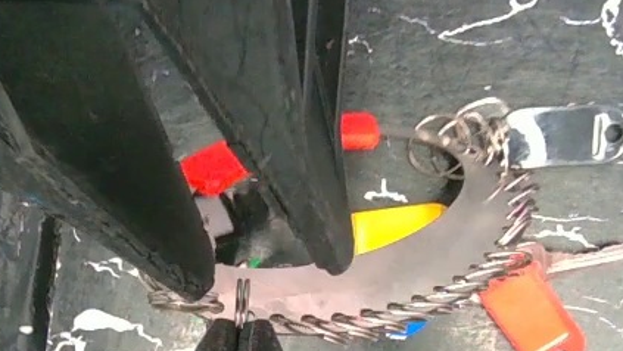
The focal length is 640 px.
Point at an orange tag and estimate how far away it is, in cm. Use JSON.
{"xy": [522, 303], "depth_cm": 22.2}
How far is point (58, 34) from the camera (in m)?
0.11
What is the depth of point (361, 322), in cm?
16.8
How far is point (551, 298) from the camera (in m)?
0.22
